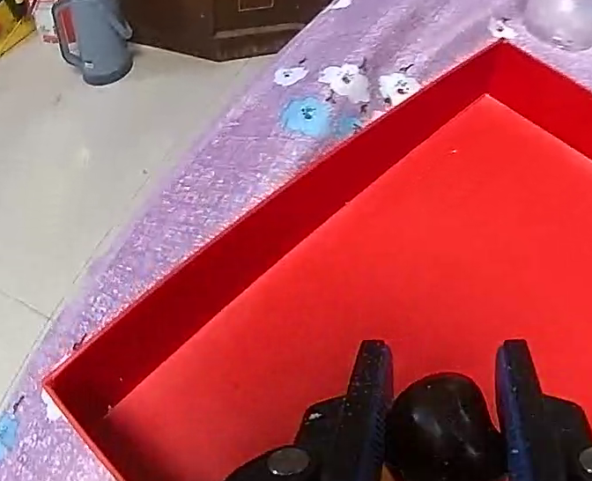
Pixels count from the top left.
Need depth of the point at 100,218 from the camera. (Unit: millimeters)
1217 mm.
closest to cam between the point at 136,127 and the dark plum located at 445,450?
The dark plum located at 445,450.
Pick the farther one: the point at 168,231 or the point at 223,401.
The point at 168,231.
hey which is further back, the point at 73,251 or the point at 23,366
The point at 73,251.
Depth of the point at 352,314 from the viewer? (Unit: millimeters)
180 mm.
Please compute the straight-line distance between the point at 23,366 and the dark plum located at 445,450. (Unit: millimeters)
1108 mm.
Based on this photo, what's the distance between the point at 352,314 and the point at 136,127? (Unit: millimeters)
1333 mm.
